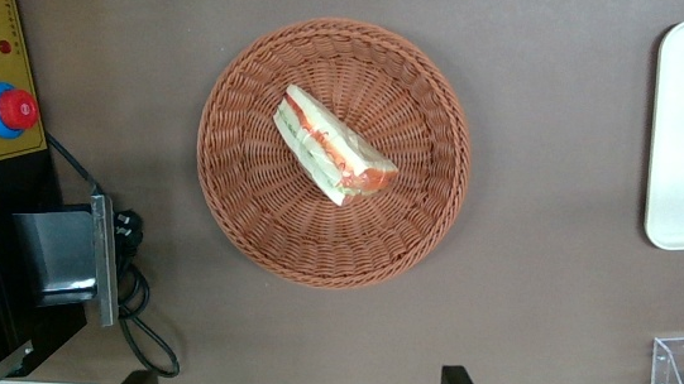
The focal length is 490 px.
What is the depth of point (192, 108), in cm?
57.2
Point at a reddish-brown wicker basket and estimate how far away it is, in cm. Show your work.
Position in the image: (381, 85)
Edges: (199, 153), (469, 153)
Apparent size = 469 − 199 = 270 px
True size ≈ 29.0 cm
Distance from the camera = focal length × true size / apparent size = 490 × 29.0 / 270 = 52.6 cm
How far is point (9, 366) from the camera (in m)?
0.477
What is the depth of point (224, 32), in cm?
55.4
